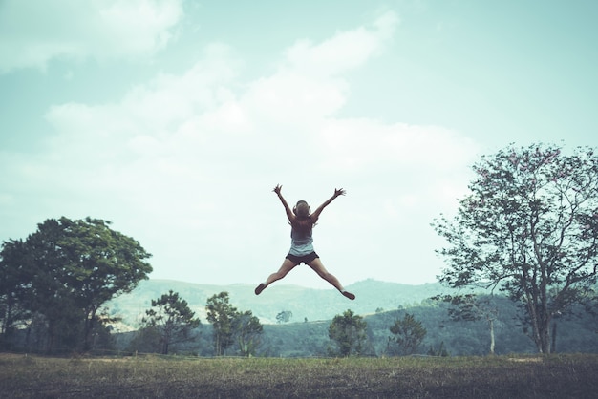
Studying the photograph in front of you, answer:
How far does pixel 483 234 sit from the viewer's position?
94.4 ft

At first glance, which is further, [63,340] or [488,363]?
[63,340]

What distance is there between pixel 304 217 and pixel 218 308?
163 feet

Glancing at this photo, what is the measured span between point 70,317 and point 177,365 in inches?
1142

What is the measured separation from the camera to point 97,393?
10.0 m

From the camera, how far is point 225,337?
52969mm

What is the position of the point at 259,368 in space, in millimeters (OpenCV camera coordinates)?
(-1711, 7317, 15758)

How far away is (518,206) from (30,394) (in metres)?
30.1

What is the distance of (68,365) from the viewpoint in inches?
800

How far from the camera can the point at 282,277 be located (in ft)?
26.4

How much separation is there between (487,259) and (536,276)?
3.84 m

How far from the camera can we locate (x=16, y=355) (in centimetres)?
3070

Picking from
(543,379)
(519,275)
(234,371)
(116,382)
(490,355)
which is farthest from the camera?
(519,275)

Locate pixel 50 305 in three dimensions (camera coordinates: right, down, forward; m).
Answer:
(-27.26, 11.67, 40.00)

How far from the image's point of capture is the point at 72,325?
42.4 metres

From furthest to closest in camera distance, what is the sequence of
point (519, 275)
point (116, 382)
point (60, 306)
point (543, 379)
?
point (60, 306)
point (519, 275)
point (116, 382)
point (543, 379)

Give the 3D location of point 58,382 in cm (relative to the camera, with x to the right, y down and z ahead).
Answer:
(-830, 632, 1261)

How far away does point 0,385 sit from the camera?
11.7 meters

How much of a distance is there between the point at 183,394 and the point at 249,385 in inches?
83.5

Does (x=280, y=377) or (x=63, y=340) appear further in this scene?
(x=63, y=340)

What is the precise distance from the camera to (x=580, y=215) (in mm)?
26734

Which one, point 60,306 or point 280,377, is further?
point 60,306

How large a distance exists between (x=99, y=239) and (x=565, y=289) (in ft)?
152
